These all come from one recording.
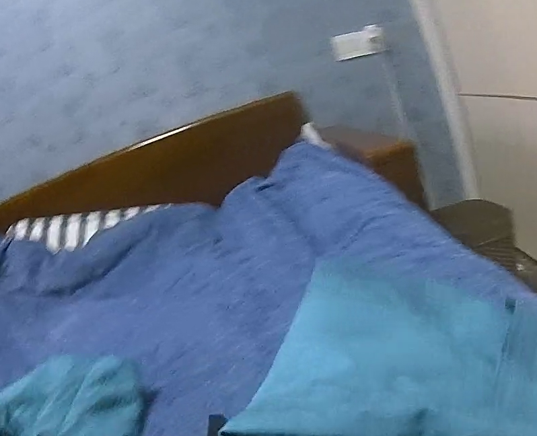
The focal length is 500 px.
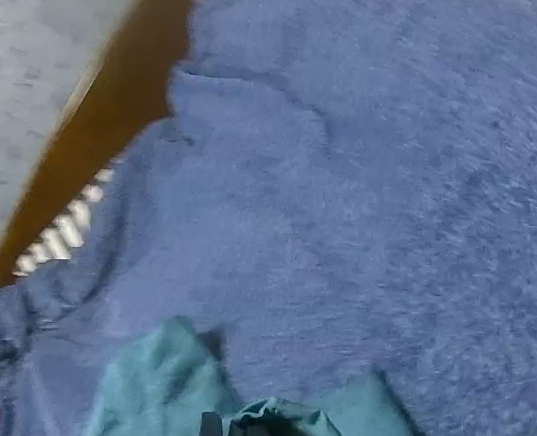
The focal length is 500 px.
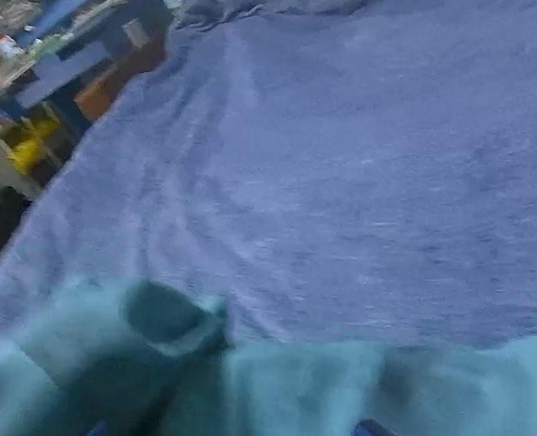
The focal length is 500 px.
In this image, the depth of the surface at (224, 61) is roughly 135 cm.
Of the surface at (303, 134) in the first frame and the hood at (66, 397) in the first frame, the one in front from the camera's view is the hood at (66, 397) in the first frame.
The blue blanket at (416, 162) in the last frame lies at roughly 56 cm from the camera.
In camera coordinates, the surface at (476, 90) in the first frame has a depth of 161 cm.
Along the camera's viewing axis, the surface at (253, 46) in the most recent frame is 132 cm out.
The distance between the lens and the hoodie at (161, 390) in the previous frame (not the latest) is 48 cm.
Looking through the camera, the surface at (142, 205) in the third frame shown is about 94 cm away.
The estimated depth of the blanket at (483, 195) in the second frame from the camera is 30 cm.
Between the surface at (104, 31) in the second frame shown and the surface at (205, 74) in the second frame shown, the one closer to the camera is the surface at (205, 74) in the second frame shown.
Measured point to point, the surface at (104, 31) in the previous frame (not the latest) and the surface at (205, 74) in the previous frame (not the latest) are 70 cm apart.
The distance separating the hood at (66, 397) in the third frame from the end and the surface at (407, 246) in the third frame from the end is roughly 48 cm.
